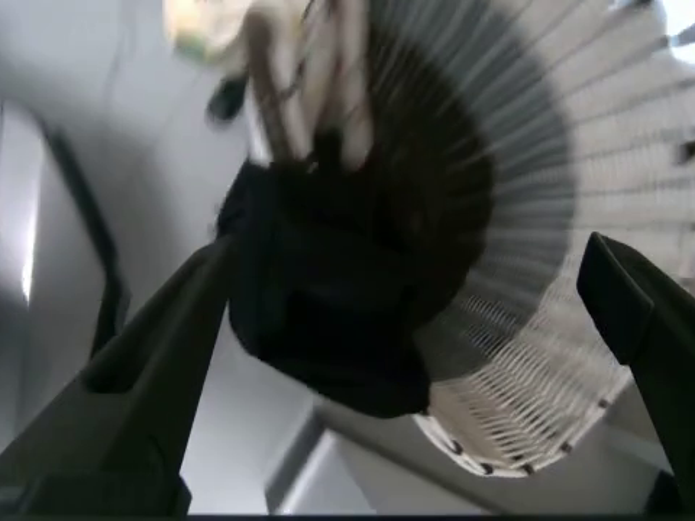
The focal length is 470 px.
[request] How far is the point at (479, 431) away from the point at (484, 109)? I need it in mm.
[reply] about 362 mm
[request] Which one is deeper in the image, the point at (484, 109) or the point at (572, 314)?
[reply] the point at (484, 109)
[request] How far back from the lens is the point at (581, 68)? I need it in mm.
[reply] about 419 mm
